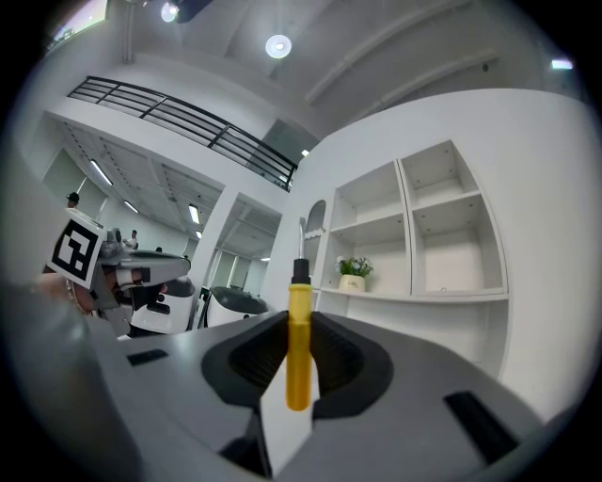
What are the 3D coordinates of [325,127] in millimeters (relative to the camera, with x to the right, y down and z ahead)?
(740, -3650, 3744)

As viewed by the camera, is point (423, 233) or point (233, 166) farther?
point (233, 166)

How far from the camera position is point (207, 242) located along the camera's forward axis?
5.232 ft

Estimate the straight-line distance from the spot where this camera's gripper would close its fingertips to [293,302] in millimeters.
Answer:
5

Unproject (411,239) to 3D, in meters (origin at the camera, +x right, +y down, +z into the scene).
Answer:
(0.375, -0.011, 0.419)

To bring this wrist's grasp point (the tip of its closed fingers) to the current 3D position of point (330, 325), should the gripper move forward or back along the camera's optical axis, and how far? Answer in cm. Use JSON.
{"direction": "back", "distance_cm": 2.2}

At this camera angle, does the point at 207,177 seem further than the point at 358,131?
Yes

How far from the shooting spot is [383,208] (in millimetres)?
819

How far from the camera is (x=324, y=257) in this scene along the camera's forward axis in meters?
0.720

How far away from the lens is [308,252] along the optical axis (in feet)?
2.769

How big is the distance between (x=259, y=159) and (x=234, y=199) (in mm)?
1146

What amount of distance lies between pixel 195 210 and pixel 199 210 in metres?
0.639

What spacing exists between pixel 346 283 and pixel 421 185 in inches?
27.28

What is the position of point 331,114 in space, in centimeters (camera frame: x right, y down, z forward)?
(94.8, -419.8, 365.8)

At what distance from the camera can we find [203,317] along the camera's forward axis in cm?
102.8

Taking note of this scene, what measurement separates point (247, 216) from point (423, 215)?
3.132 m

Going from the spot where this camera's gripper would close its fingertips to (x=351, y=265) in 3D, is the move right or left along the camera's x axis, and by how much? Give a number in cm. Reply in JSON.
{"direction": "right", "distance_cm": 23.2}

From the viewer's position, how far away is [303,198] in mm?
1873

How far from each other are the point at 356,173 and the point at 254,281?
20.626 ft

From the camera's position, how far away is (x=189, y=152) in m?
1.530

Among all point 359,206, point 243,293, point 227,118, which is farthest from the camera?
point 227,118

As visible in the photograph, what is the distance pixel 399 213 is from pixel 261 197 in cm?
202.9

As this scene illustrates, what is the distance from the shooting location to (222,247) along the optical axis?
578.7cm

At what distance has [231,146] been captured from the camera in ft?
7.145

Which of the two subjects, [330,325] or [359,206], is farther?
[359,206]

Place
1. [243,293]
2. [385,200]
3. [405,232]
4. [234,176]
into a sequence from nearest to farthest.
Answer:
[405,232], [385,200], [243,293], [234,176]

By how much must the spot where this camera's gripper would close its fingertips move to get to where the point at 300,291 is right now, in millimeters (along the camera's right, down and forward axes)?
(5, -14, 3)
